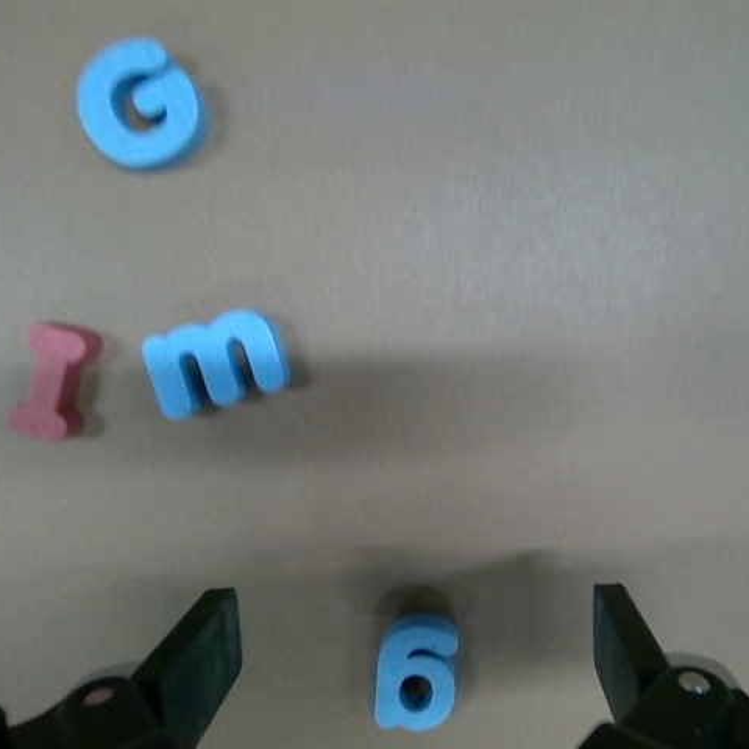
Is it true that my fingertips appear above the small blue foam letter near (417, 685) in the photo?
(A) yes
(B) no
(A)
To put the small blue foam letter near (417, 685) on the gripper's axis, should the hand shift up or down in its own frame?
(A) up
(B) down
(B)
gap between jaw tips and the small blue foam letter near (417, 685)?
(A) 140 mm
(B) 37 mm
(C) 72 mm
(B)
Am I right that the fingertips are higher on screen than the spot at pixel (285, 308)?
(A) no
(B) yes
(A)
